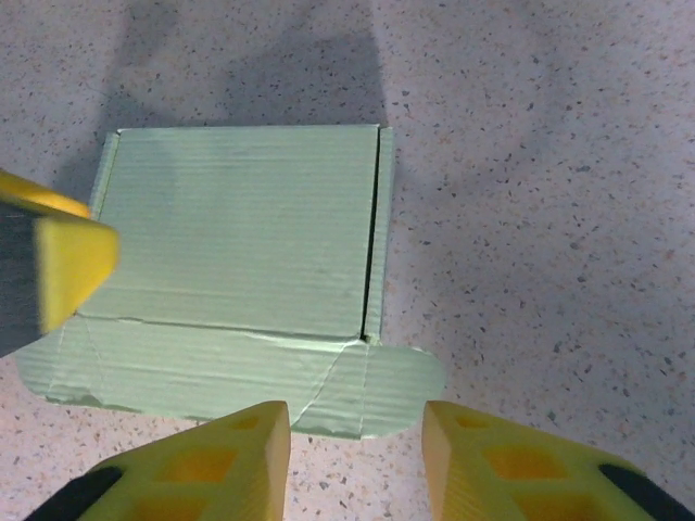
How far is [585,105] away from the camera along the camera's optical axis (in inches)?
9.26

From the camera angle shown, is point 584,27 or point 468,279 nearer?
point 468,279

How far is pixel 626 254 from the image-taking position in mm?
209

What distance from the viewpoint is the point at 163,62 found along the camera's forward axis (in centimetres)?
29.1

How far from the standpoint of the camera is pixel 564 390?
0.20 meters

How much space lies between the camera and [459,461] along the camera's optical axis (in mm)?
65

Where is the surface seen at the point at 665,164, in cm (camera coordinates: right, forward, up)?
(16.5, 21.9, 5.2)

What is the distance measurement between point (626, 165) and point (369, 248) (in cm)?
14.8

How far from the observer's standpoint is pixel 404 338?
0.21 meters

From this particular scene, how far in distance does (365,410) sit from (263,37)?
249mm

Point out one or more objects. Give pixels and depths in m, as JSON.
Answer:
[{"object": "paper box", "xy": [239, 223], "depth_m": 0.200}]

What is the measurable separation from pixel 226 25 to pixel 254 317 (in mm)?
221

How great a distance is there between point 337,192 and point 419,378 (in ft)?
0.29

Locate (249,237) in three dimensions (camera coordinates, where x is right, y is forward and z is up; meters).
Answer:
(-0.046, 0.197, 0.013)

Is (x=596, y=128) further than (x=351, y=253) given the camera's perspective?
Yes

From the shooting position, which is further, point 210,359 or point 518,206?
point 518,206

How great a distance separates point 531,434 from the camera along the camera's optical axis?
0.07 meters

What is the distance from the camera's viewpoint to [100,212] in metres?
0.21
